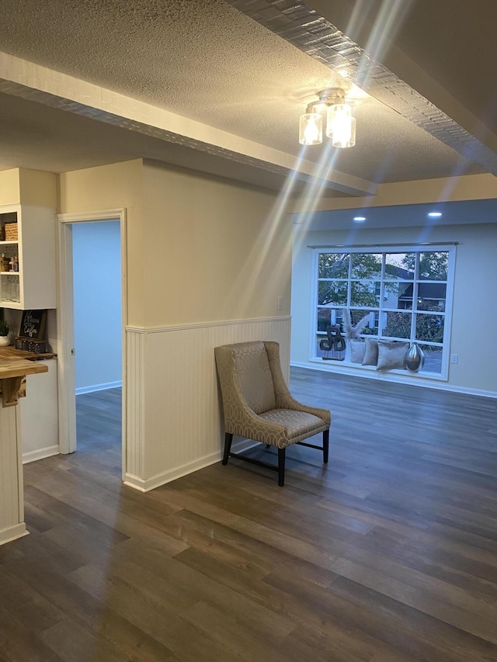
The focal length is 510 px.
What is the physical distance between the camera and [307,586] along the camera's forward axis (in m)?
2.50

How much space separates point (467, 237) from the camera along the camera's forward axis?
6.61 m

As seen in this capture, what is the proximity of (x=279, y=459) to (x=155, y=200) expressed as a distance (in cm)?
197

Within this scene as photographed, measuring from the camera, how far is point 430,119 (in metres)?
2.26

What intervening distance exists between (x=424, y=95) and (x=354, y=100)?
441 mm

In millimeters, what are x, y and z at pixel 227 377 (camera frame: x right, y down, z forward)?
(-157, 355, 3898)

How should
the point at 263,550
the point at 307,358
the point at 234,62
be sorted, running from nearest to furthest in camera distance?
the point at 234,62, the point at 263,550, the point at 307,358

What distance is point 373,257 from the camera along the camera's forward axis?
7.68 meters

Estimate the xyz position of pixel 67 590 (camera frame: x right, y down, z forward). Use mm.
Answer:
(-851, 1226, 2412)

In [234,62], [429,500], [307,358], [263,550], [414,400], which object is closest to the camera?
[234,62]

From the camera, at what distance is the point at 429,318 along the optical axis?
7184 millimetres

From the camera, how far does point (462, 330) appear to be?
672cm

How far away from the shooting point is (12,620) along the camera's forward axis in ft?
7.24

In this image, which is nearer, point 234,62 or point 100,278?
point 234,62

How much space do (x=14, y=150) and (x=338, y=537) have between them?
3.03m

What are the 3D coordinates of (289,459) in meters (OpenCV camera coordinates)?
(0.34, 1.05, 4.21)

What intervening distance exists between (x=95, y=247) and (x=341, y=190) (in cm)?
333

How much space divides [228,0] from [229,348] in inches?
112

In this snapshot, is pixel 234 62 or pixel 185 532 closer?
pixel 234 62

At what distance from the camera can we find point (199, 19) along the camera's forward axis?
161cm

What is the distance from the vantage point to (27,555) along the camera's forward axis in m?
2.71

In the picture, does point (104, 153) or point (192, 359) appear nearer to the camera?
point (104, 153)

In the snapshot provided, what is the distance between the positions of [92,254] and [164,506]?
3.81m
